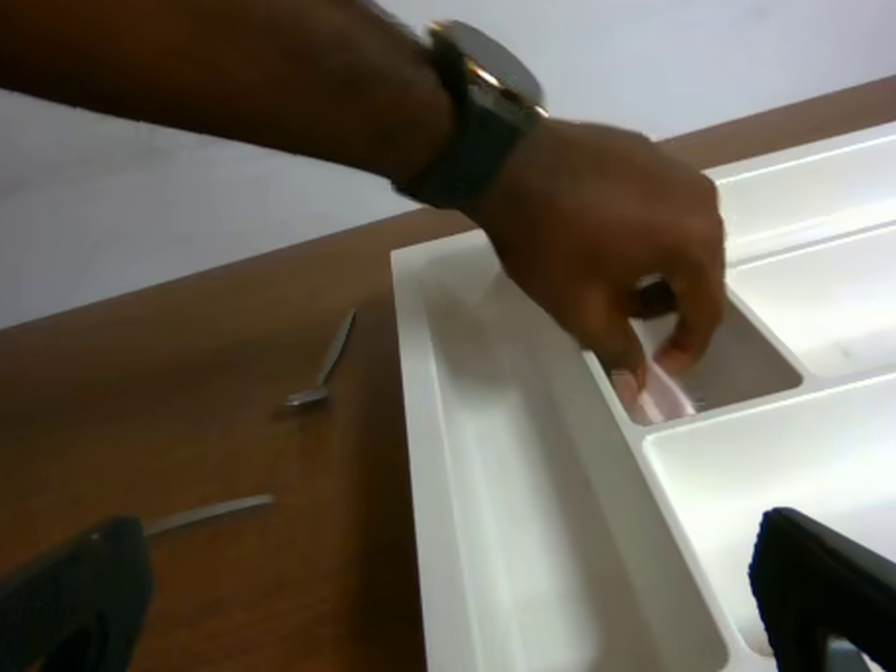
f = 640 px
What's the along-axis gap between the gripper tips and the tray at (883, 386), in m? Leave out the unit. 0.154
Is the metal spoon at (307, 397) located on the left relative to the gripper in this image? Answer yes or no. yes
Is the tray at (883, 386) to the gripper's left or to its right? right
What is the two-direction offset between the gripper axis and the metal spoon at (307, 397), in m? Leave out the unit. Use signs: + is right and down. (-0.096, 0.154)
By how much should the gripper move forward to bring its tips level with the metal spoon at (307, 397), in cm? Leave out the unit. 27.7
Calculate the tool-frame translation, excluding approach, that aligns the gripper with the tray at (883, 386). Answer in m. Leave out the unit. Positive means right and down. (0.178, 0.068)
